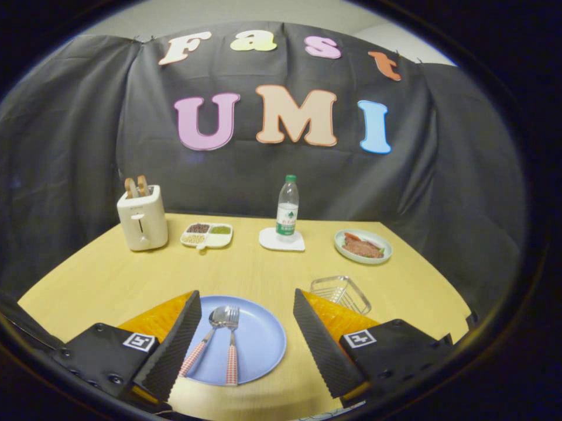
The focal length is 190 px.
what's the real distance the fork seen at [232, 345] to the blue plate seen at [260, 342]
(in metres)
0.045
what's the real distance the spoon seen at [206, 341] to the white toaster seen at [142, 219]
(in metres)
0.379
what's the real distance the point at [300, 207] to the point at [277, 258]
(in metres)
0.409
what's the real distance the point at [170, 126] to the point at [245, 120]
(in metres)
0.349
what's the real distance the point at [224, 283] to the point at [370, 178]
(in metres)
0.812
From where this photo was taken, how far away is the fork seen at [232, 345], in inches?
8.5
